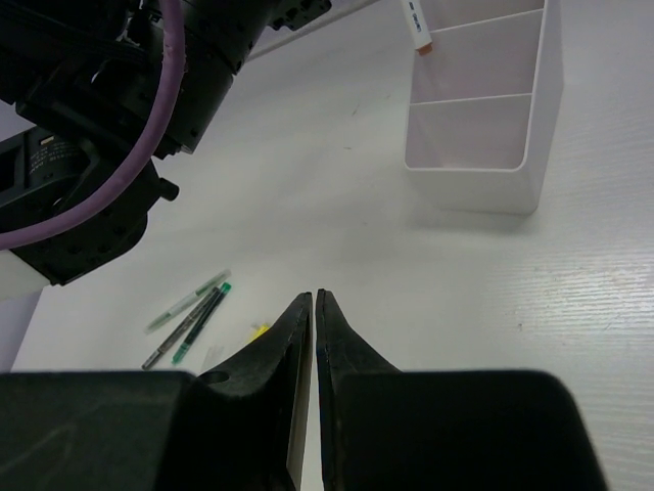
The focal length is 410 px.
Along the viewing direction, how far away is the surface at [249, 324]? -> roughly 0.442 metres
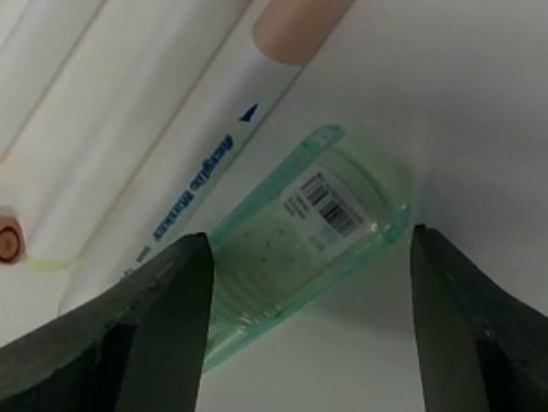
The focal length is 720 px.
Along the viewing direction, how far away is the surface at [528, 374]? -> roughly 0.074 metres
